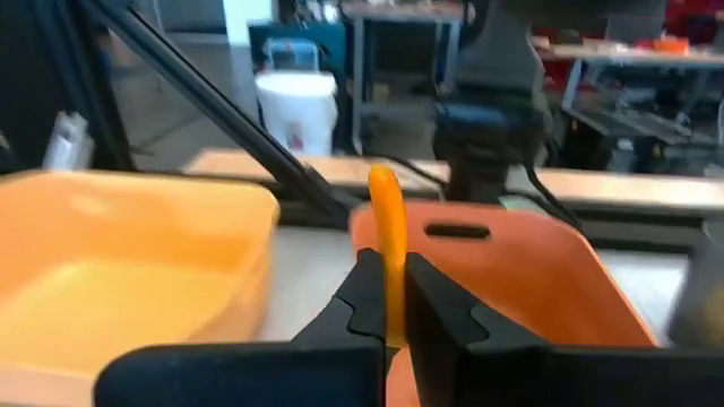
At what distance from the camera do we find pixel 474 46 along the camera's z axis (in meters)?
0.288

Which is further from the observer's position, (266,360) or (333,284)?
(333,284)

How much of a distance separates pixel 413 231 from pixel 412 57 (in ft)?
9.412

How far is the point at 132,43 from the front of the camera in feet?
0.942

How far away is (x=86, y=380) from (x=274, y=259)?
167 millimetres

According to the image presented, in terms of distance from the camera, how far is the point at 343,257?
32.3 centimetres

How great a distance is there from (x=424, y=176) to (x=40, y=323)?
381 mm

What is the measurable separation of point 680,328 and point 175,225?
36.5 cm

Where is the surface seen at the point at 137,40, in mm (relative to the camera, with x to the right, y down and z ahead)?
(-178, -131, 286)

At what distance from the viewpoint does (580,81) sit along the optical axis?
124.24 inches

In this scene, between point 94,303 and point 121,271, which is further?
point 121,271

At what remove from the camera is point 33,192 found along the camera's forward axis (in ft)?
0.851

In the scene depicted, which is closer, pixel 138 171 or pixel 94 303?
pixel 94 303

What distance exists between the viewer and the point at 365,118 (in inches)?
108.87

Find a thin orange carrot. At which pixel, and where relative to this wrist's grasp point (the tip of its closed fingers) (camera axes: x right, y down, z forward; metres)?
(386, 222), offset (-0.004, -0.014, -0.006)

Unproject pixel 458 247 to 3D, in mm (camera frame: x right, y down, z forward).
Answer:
(67, 29, 258)

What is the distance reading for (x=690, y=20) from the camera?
9.574ft

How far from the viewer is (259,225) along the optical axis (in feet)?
0.868
